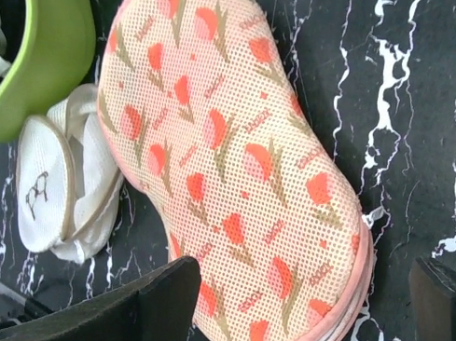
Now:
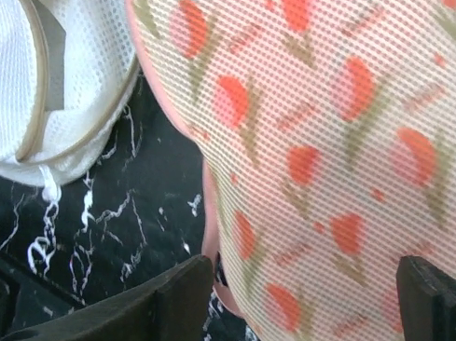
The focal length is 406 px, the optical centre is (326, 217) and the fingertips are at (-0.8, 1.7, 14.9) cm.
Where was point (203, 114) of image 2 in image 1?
[144, 172]
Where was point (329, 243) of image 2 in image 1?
[225, 239]
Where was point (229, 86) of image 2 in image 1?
[155, 149]
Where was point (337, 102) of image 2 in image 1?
[208, 139]
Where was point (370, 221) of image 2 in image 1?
[243, 215]
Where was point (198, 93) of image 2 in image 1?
[140, 160]
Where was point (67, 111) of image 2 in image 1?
[84, 197]
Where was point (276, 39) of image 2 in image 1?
[175, 113]
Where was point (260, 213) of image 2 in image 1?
[181, 229]
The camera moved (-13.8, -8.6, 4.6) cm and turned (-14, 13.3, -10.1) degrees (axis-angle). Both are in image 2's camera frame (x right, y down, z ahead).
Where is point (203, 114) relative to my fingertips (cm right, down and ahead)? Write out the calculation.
Match in image 1: (144, 172)
Lens distortion: small
With the camera's turn undone = (144, 172) rotated by (14, -13.3, 10.1) degrees = (18, 2)
Disparity in x = 18 - 203 = -185 px
Pixels from centre = 18 - 326 = -308 px
Depth = (focal length · move right - pixels from centre · move ahead) / disparity = (406 · (-13.8) - (-308) · 4.6) / (-185) = (-5602.8 - (-1416.8)) / (-185) = -4186 / (-185) = 22.6 cm
Right of the camera = (x - centre x) · depth / focal length = (203 - 326) · 22.6 / 406 = -6.8 cm
Down from the camera = (y - centre y) · depth / focal length = (114 - 217) · 22.6 / 406 = -5.7 cm
From the fingertips = (right, down, depth) - fingertips = (-6.8, -5.7, 22.6) - (-0.8, 1.7, 14.9) = (-6.0, -7.4, 7.7) cm
Between the fingers? no
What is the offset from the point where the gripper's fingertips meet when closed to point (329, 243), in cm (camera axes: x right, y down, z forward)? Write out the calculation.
Match in image 1: (225, 239)
Lens distortion: small
With the camera's turn undone = (225, 239) rotated by (14, -13.3, 10.1) degrees = (120, 107)
Disparity in x = 120 - 329 = -209 px
Pixels from centre = 120 - 326 = -206 px
Depth = (focal length · move right - pixels from centre · move ahead) / disparity = (406 · (-13.8) - (-206) · 4.6) / (-209) = (-5602.8 - (-947.6)) / (-209) = -4655.2 / (-209) = 22.3 cm
Right of the camera = (x - centre x) · depth / focal length = (329 - 326) · 22.3 / 406 = 0.2 cm
Down from the camera = (y - centre y) · depth / focal length = (243 - 217) · 22.3 / 406 = 1.4 cm
From the fingertips = (right, down, depth) - fingertips = (0.2, 1.4, 22.3) - (-0.8, 1.7, 14.9) = (1.0, -0.3, 7.4) cm
Between the fingers? no
